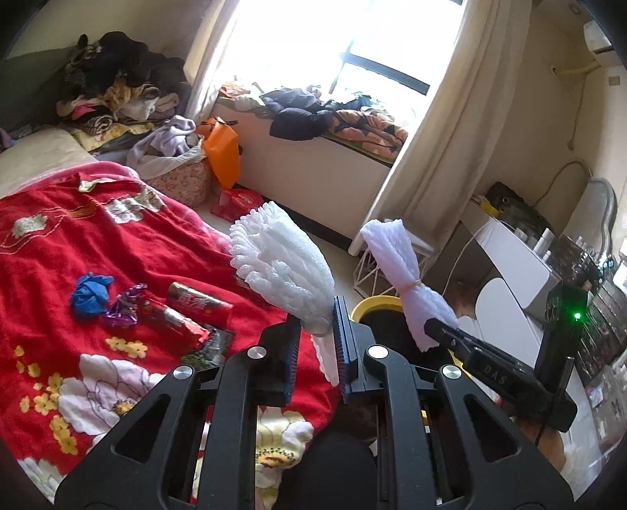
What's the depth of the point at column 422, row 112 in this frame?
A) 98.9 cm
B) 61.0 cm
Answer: A) 98.9 cm
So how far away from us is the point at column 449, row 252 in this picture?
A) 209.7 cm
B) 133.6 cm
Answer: B) 133.6 cm
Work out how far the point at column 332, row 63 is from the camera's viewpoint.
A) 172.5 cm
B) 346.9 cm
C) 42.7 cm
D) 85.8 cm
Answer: A) 172.5 cm
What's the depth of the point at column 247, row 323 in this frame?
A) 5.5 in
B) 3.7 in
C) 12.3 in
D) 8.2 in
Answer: C) 12.3 in
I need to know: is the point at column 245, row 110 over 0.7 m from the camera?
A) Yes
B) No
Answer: A) Yes
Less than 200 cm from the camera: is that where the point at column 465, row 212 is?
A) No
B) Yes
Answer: B) Yes
